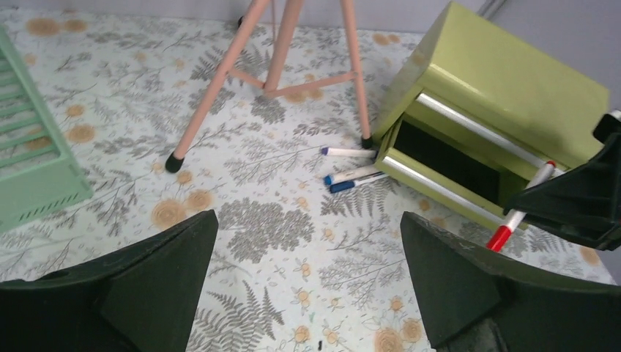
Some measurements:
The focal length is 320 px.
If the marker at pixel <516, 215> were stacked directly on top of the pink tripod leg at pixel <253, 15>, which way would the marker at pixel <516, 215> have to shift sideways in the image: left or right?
Left
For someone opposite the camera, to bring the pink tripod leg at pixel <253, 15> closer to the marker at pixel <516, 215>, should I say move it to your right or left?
Left
